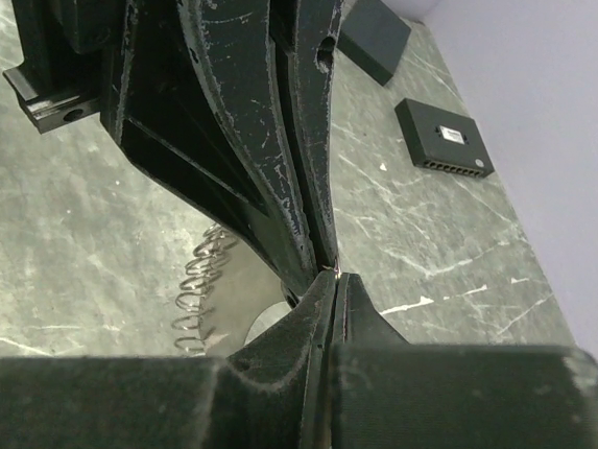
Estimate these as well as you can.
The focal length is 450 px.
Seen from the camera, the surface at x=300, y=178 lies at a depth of 13.4 cm.
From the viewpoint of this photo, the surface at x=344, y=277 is 13.7 cm away.
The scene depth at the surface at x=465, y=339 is 50.8 cm.
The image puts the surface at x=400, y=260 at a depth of 51.0 cm.
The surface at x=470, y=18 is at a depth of 76.8 cm.
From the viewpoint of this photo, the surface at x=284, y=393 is 4.4 cm away.
